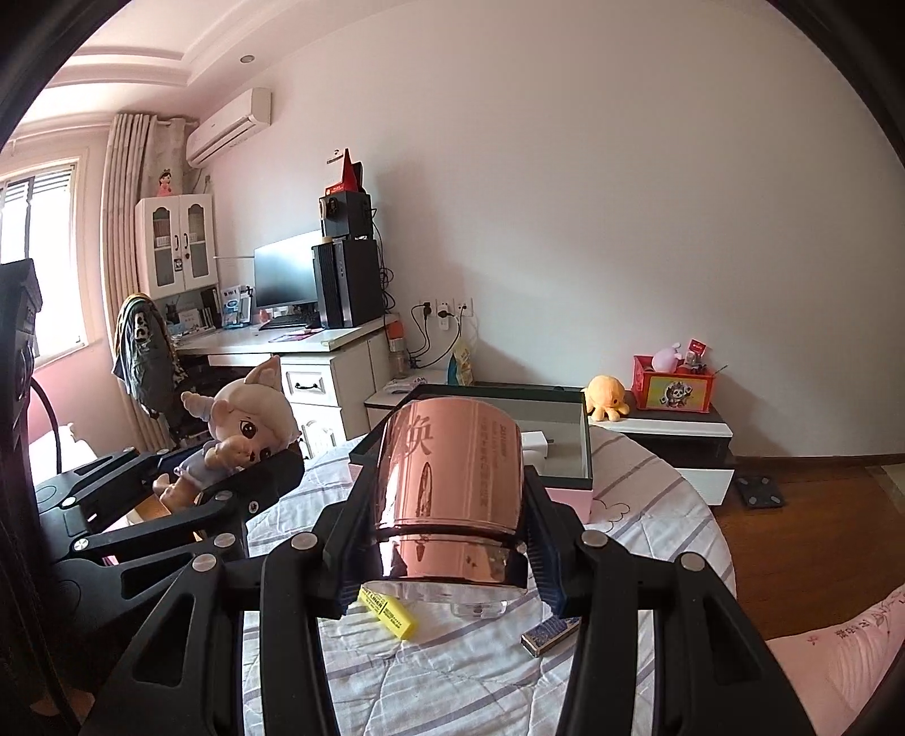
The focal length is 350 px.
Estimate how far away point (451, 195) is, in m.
1.38
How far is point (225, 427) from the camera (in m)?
0.14
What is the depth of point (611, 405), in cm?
117.3
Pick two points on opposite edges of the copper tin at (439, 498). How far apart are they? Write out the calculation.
True span ≈ 3.7 cm
Edges: (376, 497), (521, 501)
Span in the image = √((521 − 376)² + (501 − 497)²) = 145 px
